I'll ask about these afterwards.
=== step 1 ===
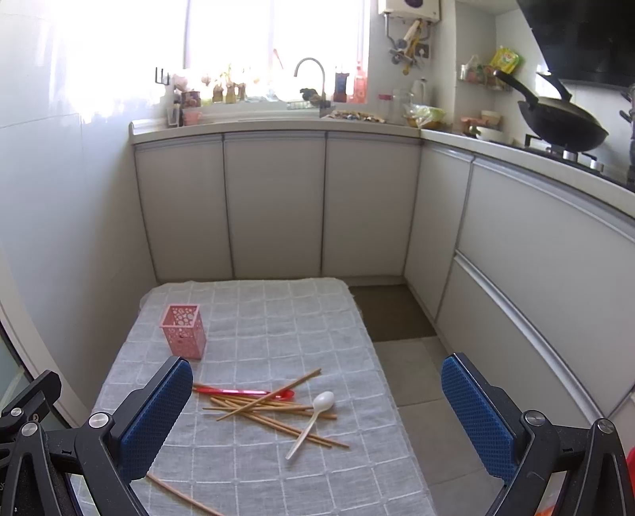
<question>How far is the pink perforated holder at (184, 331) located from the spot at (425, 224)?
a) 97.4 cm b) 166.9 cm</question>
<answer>a</answer>
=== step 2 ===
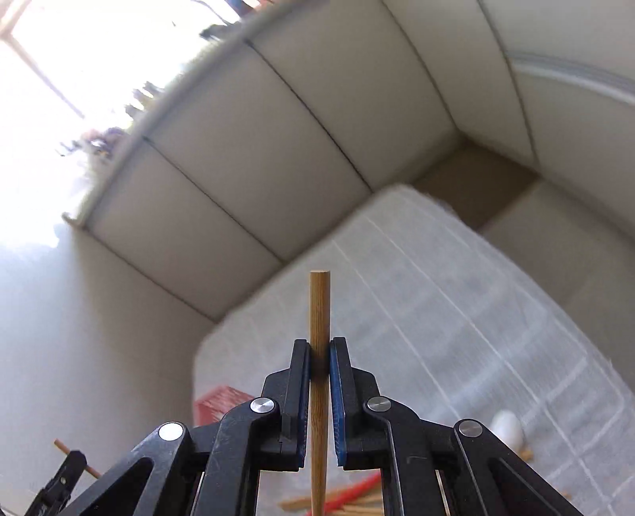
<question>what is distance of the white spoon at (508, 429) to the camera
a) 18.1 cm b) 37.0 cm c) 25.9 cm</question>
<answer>a</answer>
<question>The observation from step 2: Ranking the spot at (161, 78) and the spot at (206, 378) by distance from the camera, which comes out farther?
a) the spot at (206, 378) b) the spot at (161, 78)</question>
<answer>b</answer>
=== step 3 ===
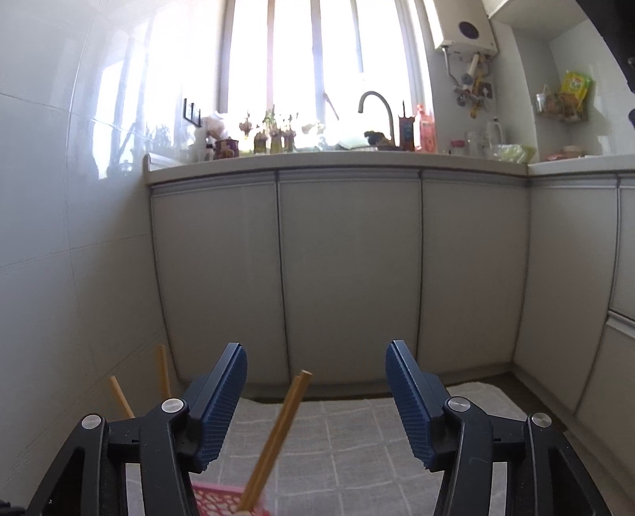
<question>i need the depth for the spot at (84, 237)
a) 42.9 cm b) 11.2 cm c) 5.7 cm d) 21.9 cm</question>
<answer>a</answer>
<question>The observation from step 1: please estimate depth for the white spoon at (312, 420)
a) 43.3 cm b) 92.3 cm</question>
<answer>a</answer>
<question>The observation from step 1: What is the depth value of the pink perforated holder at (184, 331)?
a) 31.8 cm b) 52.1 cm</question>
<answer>b</answer>
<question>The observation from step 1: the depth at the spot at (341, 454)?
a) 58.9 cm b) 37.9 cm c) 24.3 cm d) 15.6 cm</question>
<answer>b</answer>
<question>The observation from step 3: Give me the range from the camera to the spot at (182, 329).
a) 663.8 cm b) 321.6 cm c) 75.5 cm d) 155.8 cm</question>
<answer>c</answer>
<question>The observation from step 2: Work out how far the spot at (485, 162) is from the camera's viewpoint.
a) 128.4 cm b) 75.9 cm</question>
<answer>b</answer>
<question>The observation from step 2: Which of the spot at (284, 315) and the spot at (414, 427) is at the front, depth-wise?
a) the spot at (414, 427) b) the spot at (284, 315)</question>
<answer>a</answer>
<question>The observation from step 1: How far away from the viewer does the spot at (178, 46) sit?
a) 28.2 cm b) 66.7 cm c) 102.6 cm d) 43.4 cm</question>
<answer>c</answer>
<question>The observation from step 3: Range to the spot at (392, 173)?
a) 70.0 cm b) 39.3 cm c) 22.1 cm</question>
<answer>a</answer>
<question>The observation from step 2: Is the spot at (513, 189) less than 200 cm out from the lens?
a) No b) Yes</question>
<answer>b</answer>
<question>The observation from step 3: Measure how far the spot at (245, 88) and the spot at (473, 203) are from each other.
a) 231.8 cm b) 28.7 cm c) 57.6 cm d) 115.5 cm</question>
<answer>d</answer>
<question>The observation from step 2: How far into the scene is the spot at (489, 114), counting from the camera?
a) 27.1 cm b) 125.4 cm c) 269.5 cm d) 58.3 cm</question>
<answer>d</answer>
